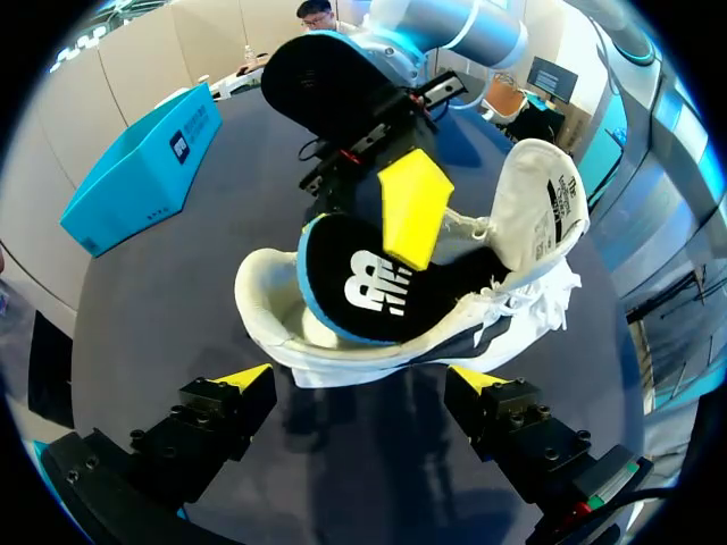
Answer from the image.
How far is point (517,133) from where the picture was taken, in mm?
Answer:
1637
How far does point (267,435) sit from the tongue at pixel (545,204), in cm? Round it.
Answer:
26
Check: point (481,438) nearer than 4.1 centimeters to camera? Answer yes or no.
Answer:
no
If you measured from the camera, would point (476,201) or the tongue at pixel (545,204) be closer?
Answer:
tongue at pixel (545,204)
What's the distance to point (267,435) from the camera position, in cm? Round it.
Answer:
16
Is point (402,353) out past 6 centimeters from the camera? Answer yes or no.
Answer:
yes
